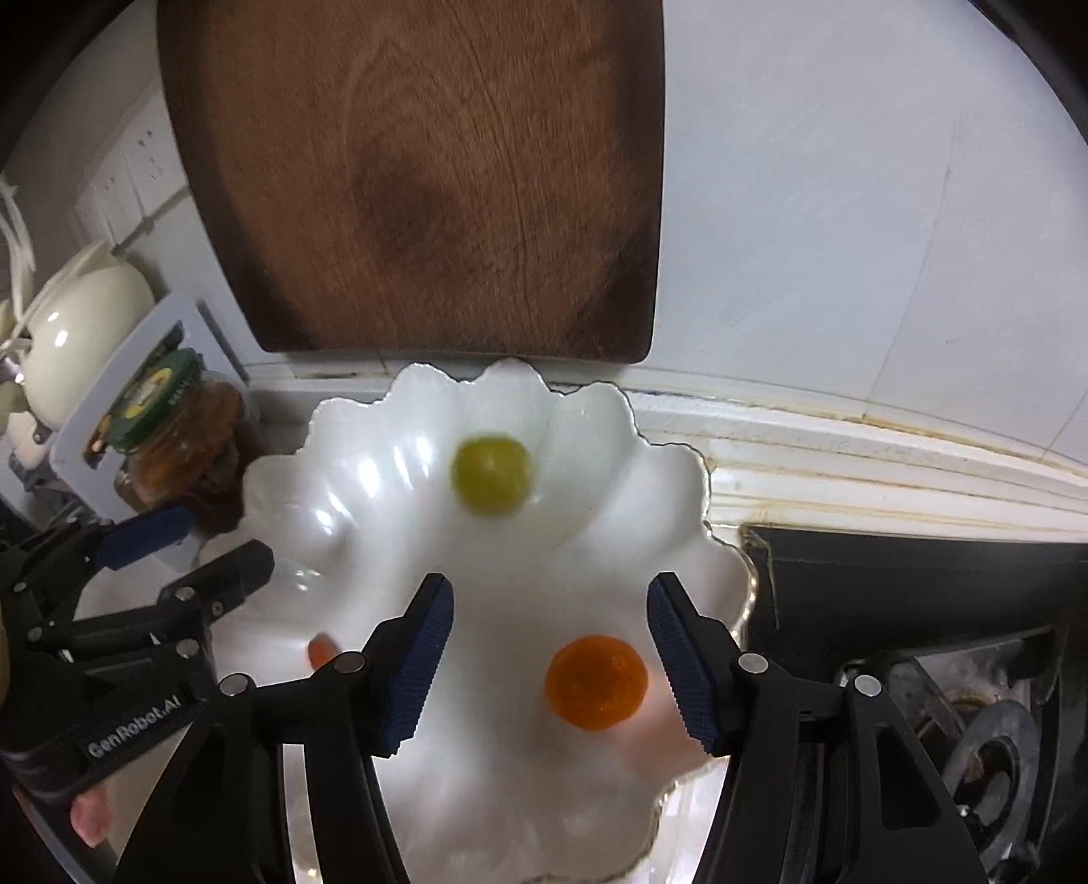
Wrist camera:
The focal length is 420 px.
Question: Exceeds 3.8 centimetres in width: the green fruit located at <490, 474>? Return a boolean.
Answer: True

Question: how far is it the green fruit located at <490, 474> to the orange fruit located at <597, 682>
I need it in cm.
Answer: 13.5 centimetres.

